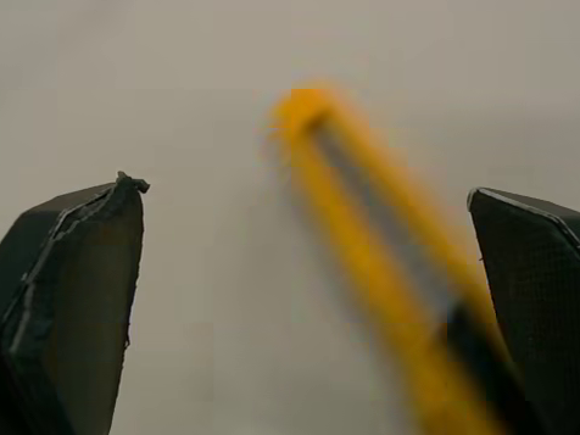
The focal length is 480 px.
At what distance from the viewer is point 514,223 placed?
0.268 ft

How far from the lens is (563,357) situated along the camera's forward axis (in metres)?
0.069

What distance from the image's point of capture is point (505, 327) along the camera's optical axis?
87 mm

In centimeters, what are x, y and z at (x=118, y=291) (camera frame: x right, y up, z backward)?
(-2.9, -1.3, -8.1)

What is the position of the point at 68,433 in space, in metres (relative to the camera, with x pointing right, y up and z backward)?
(-0.029, -0.028, -0.062)

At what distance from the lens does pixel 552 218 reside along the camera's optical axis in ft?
0.234

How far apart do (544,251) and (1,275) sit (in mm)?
76

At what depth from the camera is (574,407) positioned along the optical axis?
0.220ft

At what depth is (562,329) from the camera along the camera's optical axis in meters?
0.069

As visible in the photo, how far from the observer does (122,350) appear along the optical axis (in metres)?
0.082

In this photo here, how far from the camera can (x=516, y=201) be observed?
0.082 meters

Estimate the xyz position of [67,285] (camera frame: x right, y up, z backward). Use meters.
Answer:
(-0.029, -0.009, -0.063)

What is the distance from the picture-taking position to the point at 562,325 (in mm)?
69
